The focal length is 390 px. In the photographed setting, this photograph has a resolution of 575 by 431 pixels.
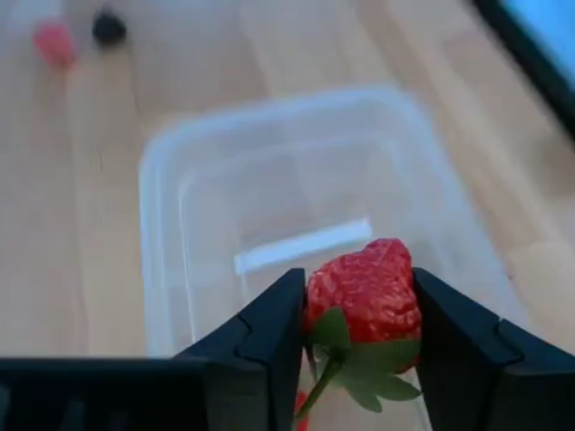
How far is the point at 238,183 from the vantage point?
26.7 centimetres

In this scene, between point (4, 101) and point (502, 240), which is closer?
point (502, 240)

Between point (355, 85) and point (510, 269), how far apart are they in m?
0.171

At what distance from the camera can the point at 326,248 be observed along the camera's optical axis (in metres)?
0.238

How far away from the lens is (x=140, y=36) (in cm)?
33.0

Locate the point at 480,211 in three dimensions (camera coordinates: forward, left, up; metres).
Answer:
(0.243, -0.127, 0.003)

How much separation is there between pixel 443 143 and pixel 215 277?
0.596ft

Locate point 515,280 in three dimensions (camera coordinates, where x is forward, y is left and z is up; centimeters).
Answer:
(21.8, -13.5, -3.9)

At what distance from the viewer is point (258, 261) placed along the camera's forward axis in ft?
0.788

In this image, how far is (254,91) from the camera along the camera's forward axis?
296 mm

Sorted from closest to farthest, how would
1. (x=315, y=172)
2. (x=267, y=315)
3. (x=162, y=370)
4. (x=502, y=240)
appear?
(x=162, y=370) < (x=267, y=315) < (x=502, y=240) < (x=315, y=172)

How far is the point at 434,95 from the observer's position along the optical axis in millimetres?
282

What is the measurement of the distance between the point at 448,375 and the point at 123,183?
0.247 m

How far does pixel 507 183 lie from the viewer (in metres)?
0.251

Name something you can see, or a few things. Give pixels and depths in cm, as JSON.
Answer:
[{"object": "red strawberry", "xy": [364, 297], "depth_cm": 8.0}]

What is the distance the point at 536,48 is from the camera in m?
0.270

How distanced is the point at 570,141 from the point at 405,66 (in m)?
0.131

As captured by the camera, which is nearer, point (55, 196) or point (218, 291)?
point (218, 291)
